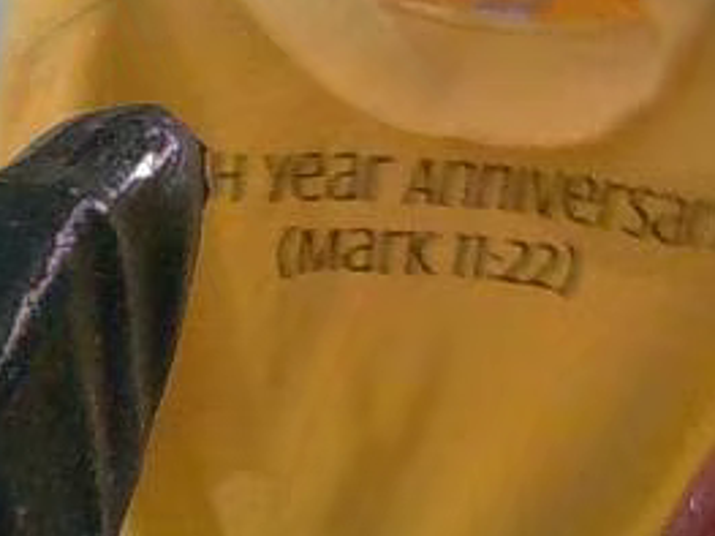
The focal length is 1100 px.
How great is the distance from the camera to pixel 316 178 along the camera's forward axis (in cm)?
40.2

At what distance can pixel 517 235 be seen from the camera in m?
0.415

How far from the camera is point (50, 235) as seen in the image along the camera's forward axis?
0.075 m

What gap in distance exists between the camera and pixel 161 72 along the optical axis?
0.337m

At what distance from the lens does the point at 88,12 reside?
33.4cm

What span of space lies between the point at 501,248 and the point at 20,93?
18.0 centimetres

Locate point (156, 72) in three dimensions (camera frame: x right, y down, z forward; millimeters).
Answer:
(-61, -60, 337)

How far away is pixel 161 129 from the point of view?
0.095 meters

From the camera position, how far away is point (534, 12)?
38.1cm

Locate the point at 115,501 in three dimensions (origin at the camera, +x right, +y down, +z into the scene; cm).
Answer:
(-1.7, 1.7, 8.5)

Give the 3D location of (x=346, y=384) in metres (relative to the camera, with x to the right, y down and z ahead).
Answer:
(-0.004, 0.045, 0.448)

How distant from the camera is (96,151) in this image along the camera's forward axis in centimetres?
8.7

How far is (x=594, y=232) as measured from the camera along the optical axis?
41.3 centimetres
